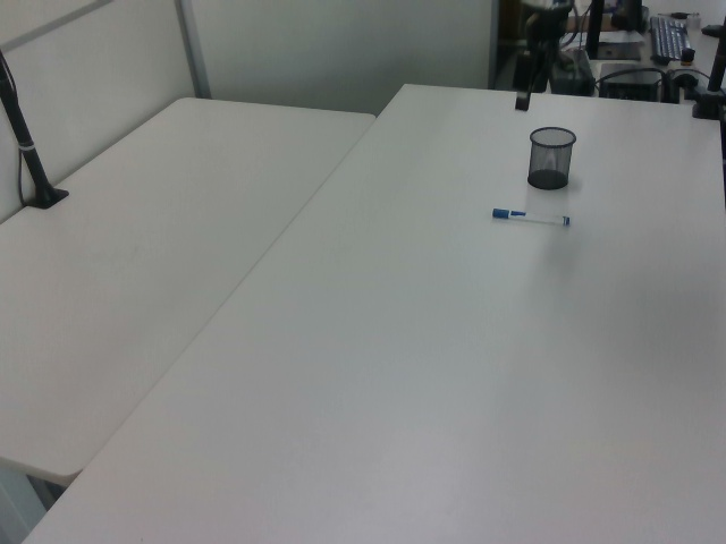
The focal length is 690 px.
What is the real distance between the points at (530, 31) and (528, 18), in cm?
1.9
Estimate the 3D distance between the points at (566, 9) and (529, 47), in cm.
7.7
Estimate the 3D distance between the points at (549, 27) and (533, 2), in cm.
4.7
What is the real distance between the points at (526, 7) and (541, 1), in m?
0.04
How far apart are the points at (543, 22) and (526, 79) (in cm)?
8.8
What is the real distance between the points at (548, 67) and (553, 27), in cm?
11.0
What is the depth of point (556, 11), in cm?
106.3
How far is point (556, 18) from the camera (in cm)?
106.0
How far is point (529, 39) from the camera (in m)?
1.09
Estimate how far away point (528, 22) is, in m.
1.07
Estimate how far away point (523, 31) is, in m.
1.09
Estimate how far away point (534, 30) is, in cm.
107.2
